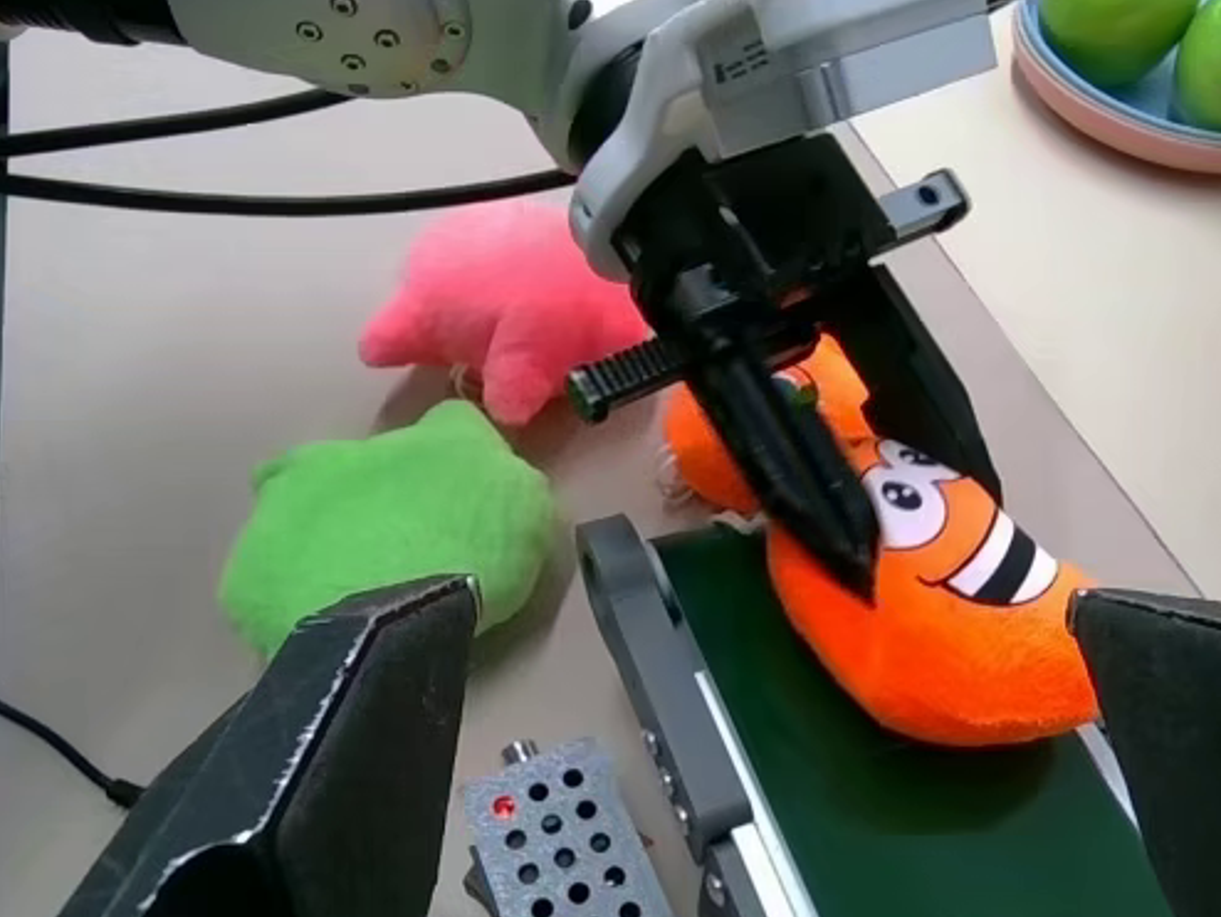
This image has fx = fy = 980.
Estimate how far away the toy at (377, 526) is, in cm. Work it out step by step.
Real size ≈ 9.4 cm
Opposite edges: (237, 544), (553, 504)
Apparent size = √((553 − 237)² + (544 − 504)²) = 319 px
Distance = focal length × real size / apparent size = 980 × 9.4 / 319 = 28.9 cm
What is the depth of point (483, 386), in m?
0.334
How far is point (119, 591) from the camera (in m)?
0.313
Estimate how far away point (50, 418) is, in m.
0.351
